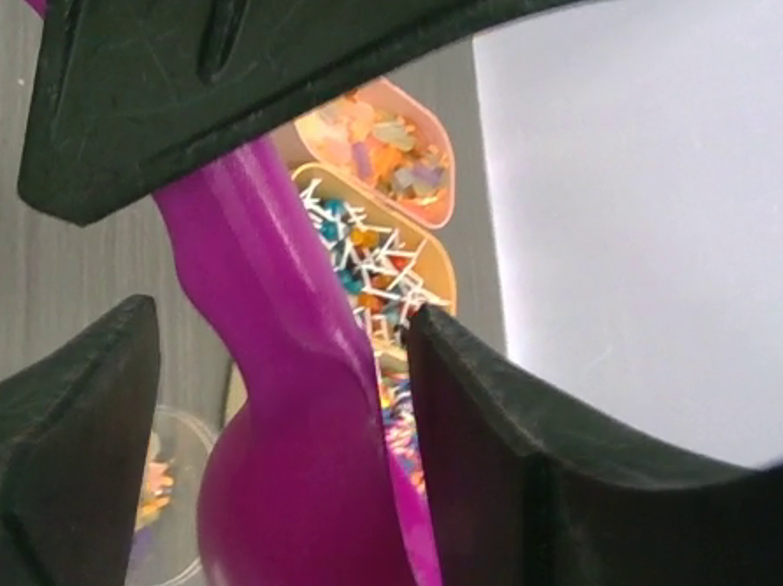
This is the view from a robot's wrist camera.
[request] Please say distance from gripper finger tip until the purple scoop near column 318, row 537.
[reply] 42 millimetres
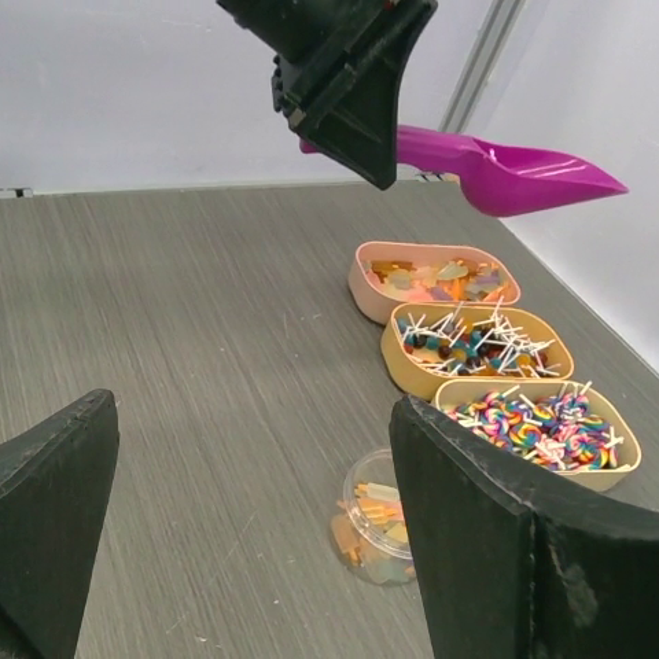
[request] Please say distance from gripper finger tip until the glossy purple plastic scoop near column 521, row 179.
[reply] 310 millimetres
